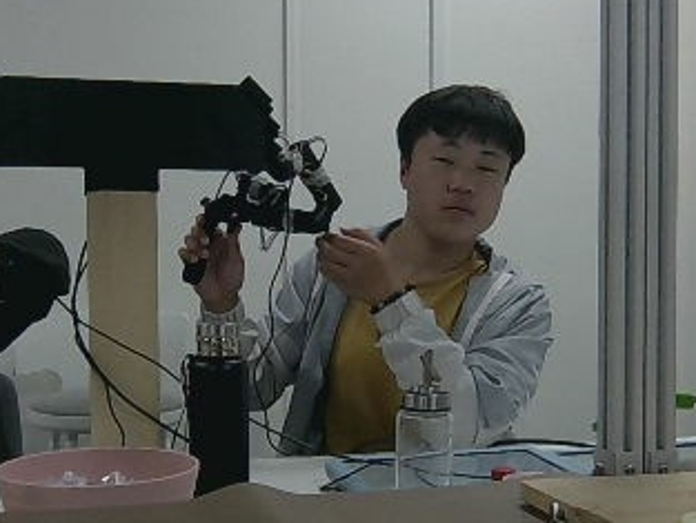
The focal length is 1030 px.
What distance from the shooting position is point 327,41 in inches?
112.10

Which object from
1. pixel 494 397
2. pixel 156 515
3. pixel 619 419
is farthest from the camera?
pixel 494 397

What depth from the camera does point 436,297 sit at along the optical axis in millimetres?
1681

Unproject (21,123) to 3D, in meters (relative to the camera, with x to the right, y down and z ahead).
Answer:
(-0.436, -0.184, 1.373)

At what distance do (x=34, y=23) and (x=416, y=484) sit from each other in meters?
1.99

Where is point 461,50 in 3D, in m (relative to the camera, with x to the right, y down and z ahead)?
(0.319, -0.595, 2.953)

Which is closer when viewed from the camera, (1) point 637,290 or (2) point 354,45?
(1) point 637,290

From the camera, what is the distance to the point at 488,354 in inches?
62.12

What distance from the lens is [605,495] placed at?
0.78m

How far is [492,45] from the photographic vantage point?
2981mm

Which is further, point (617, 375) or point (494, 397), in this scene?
point (494, 397)

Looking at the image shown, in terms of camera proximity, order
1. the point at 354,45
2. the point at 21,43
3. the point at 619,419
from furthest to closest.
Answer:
the point at 354,45
the point at 21,43
the point at 619,419

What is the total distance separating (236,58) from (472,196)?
1.33 metres

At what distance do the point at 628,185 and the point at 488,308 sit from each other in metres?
0.74

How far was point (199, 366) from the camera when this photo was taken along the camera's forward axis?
1.19 metres

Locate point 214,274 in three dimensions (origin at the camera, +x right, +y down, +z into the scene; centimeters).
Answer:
(-20.6, 2.1, 159.0)

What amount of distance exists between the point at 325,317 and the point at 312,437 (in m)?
0.21

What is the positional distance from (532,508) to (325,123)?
2.12 m

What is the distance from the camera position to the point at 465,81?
295.8 centimetres

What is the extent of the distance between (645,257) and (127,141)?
0.77 metres

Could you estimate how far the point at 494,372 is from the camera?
155.6 cm

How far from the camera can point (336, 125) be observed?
285.4 cm

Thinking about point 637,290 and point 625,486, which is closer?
point 625,486
